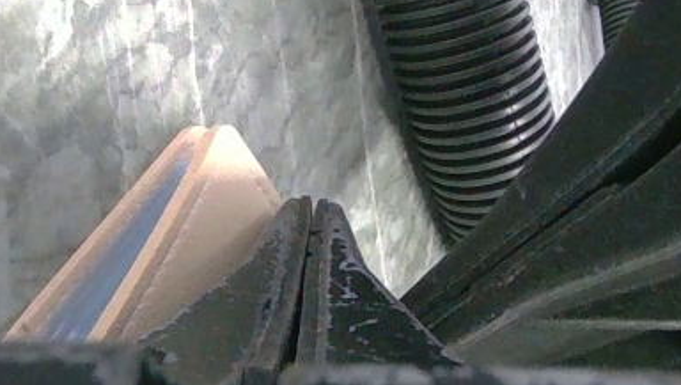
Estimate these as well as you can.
depth at pixel (678, 105): 5.1 inches
distance pixel (279, 94) to pixel (112, 110): 2.2 inches
pixel (279, 94) depth estimate: 7.7 inches
pixel (396, 16) distance to camera: 9.1 inches
farther from viewpoint pixel (426, 70) vs pixel (112, 110): pixel (426, 70)
camera-to-pixel (515, 263) distance: 5.5 inches
pixel (437, 318) camera range: 5.7 inches
straight-line distance pixel (437, 318) to pixel (515, 263): 0.7 inches
